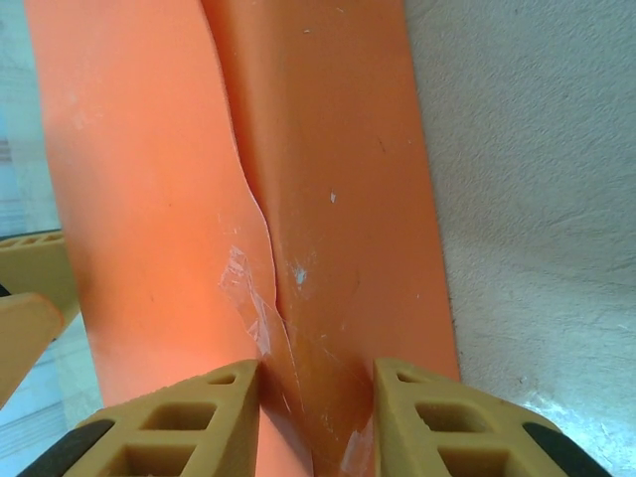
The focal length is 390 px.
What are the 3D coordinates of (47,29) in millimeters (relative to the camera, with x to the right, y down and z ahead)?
(-104, -80, 150)

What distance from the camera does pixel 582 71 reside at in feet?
0.312

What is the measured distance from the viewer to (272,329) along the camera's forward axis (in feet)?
0.281

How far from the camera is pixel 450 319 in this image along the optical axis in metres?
0.129

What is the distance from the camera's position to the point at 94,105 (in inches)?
5.21

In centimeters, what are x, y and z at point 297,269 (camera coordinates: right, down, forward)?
(-0.4, 0.7, 8.2)

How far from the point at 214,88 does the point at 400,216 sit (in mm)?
57

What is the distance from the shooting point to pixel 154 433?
0.200 ft

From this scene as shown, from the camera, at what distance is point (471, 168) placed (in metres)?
0.118

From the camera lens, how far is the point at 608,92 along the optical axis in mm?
93

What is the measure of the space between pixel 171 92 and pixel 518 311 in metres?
0.114

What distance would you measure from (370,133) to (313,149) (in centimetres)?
2.1

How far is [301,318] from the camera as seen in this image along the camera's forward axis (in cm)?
8.2

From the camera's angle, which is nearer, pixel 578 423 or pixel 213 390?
pixel 213 390

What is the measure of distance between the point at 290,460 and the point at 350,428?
0.61 inches

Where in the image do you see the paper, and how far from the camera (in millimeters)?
[138, 179], 120 millimeters

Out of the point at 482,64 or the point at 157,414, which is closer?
the point at 157,414

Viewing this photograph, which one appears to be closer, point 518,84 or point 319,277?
point 319,277
